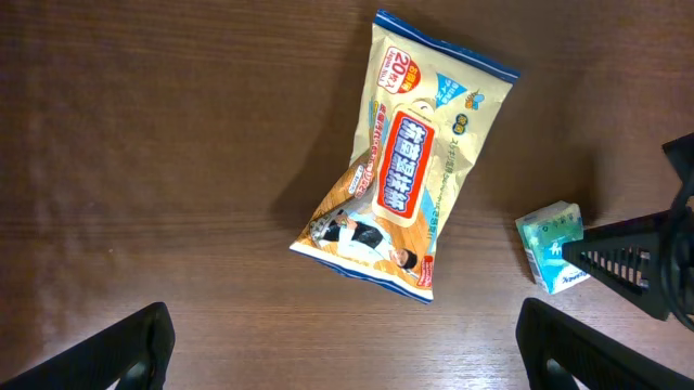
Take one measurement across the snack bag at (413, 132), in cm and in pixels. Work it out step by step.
True span ≈ 22.0 cm
Edges: (357, 278), (448, 43)
Span in the image = sqrt((448 - 357)^2 + (278 - 43)^2) = 252 px
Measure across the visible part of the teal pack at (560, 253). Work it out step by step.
True span ≈ 7.7 cm
Edges: (545, 208), (571, 285)
Span in the image = sqrt((571 - 545)^2 + (285 - 208)^2) = 81 px
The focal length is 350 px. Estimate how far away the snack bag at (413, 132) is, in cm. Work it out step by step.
Depth = focal length * true span / span in the image = 350 * 22.0 / 252 = 30.6 cm
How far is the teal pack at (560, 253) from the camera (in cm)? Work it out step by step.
Depth = focal length * true span / span in the image = 350 * 7.7 / 81 = 33.3 cm
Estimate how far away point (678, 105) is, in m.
0.351
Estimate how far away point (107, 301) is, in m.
0.322
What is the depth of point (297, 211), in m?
0.329
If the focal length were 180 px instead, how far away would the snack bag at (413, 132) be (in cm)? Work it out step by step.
Depth = focal length * true span / span in the image = 180 * 22.0 / 252 = 15.7 cm
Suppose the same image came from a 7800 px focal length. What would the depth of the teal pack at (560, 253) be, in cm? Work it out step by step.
Depth = focal length * true span / span in the image = 7800 * 7.7 / 81 = 741.5 cm
